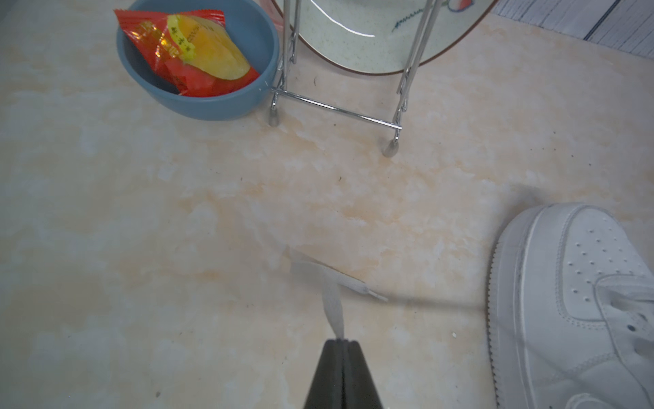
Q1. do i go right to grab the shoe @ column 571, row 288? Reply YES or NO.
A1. YES

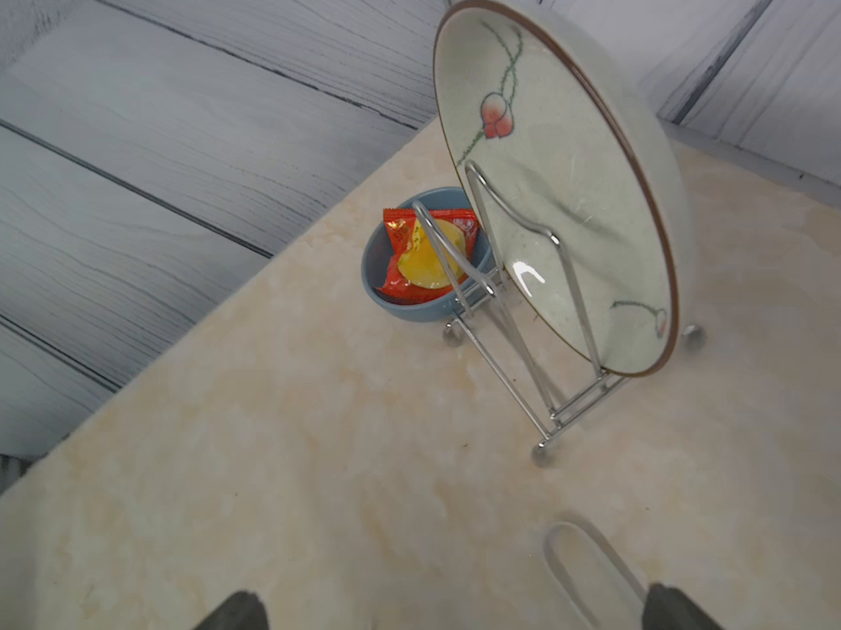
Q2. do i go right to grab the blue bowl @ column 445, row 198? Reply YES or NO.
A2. NO

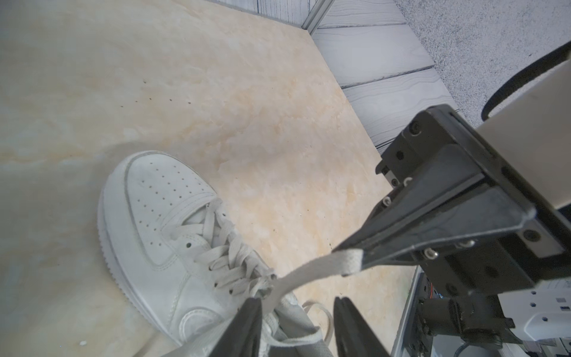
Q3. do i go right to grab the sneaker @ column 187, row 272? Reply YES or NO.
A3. NO

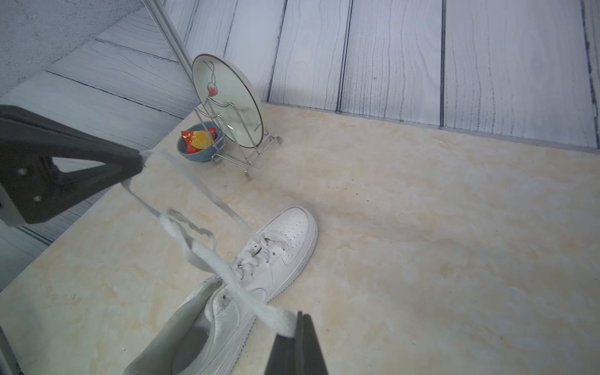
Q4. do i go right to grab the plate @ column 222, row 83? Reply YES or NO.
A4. NO

